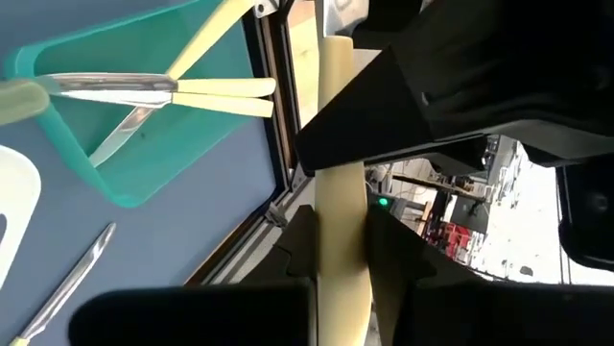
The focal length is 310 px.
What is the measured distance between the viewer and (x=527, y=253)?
3.250 meters

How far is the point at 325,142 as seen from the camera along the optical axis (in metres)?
0.091

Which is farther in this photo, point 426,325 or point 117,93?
point 117,93

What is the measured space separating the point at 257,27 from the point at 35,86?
0.932 ft

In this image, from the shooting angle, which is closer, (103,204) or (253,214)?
(103,204)

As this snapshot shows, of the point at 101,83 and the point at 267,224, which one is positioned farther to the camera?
the point at 267,224

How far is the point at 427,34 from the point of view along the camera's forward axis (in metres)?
0.081

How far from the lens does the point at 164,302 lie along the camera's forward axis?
35mm

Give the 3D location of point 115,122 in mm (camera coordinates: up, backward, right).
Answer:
(45, -279, -170)

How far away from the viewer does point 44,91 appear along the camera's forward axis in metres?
0.169

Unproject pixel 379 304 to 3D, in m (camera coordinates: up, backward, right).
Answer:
(-0.038, -0.090, 0.022)

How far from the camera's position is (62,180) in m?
0.259

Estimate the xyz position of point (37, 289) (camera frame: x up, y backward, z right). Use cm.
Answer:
(-9.9, -26.1, -22.5)

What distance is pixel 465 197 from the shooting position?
12.603 feet

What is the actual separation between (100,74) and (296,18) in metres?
0.328

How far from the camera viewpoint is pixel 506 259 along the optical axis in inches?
131.29

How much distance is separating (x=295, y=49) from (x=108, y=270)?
395 mm

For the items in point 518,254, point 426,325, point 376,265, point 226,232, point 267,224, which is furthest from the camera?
point 518,254

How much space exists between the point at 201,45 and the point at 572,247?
0.290m

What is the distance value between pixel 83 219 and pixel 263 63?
0.281m

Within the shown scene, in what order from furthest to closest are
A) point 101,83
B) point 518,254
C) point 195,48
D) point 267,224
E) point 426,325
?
1. point 518,254
2. point 267,224
3. point 195,48
4. point 101,83
5. point 426,325

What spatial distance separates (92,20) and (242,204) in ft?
0.967

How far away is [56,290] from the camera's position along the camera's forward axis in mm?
273
